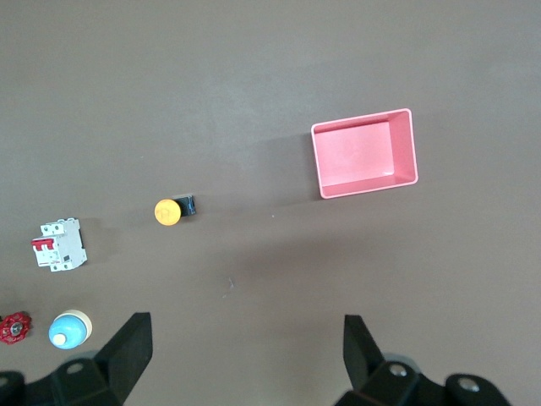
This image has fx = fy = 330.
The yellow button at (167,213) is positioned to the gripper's left.
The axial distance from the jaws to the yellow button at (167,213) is 0.309m.
